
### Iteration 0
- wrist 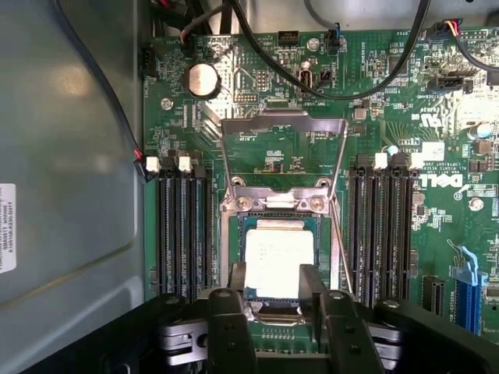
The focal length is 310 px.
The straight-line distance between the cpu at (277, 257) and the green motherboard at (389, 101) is 119 mm.
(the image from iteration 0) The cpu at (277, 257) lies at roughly 191 mm from the camera.
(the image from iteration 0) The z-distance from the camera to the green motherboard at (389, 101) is 189 mm.

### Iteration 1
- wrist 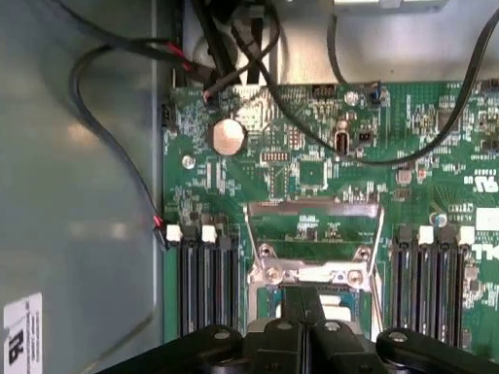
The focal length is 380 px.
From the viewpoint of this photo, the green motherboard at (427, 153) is 204 mm away.
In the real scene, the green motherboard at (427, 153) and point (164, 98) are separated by 153 mm, point to point.

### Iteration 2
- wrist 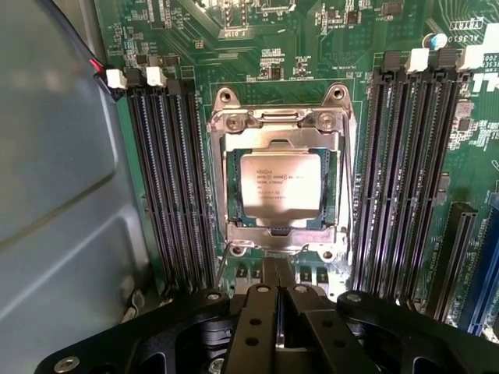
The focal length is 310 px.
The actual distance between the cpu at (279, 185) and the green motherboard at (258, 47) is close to 69 mm.

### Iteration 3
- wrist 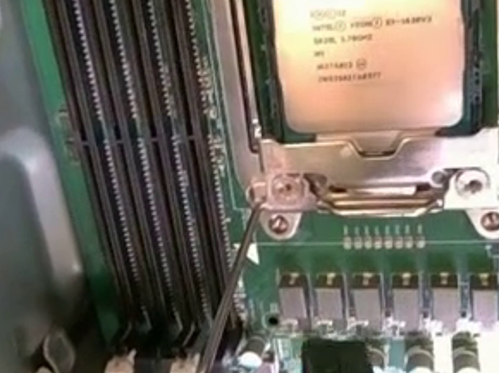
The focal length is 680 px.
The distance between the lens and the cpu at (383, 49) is 153 mm.
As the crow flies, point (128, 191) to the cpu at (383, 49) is 81 mm.
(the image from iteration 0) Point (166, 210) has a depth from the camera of 202 mm.
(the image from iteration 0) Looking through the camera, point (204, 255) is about 202 mm away.
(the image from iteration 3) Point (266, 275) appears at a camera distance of 194 mm.
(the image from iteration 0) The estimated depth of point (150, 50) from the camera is 194 mm.
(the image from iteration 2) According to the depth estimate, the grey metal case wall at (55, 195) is 132 mm from the camera.
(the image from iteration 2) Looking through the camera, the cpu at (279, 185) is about 164 mm away.
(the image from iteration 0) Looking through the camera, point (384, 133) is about 190 mm away.
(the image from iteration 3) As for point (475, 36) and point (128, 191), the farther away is point (128, 191).
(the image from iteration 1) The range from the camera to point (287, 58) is 232 mm.
